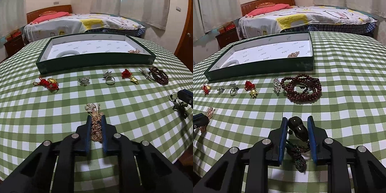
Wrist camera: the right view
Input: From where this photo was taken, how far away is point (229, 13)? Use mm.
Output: 1582 mm
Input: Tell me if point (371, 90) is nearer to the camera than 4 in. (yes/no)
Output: no
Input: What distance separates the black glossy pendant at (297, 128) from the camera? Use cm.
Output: 11.6 cm
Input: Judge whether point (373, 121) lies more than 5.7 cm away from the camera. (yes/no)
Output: yes
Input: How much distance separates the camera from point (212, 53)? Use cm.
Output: 200.5 cm
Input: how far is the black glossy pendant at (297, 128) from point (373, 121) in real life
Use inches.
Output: 4.7 in
